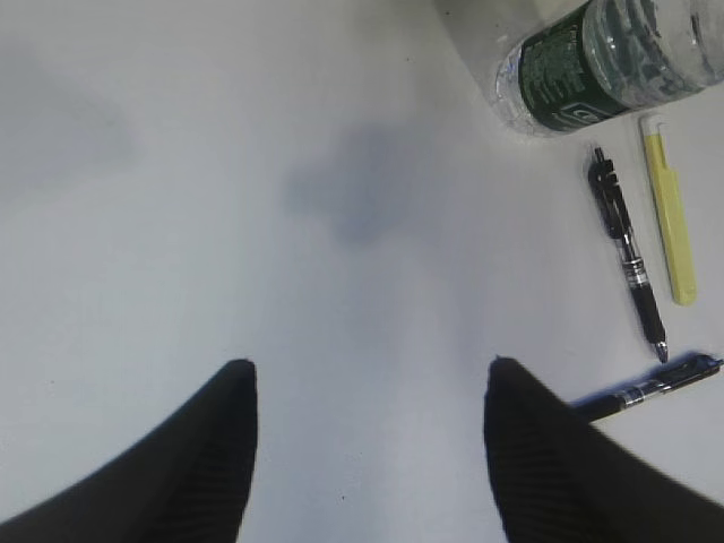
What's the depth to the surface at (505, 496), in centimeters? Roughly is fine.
Somewhere near 11cm.
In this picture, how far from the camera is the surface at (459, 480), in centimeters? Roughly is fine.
Depth: 32cm.
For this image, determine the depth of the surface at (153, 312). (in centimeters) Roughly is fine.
27cm or so.
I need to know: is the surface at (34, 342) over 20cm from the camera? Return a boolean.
True
